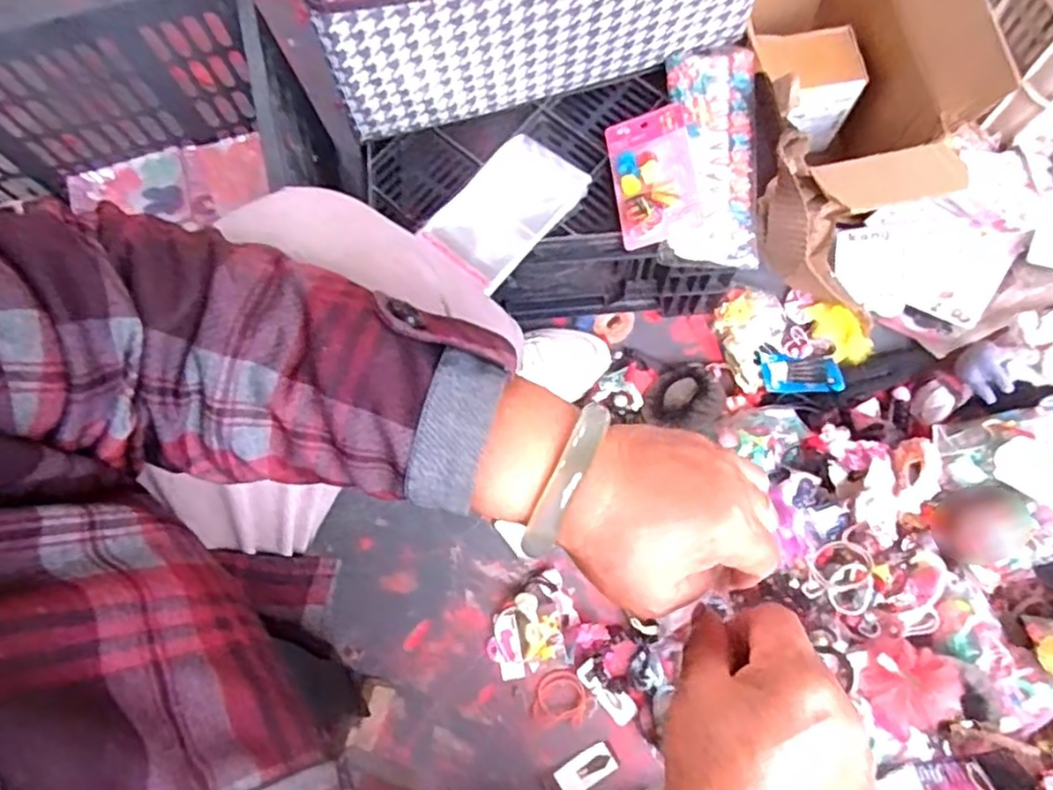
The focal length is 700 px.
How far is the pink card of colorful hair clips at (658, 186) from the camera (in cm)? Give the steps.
Edge pixels: (643, 114), (664, 241)
True size: about 12.5 cm
Size in the image = sqrt((664 - 643)^2 + (241 - 114)^2) = 129 px
Distance from the camera = focal length * true size / size in the image = 700 * 12.5 / 129 = 67.8 cm
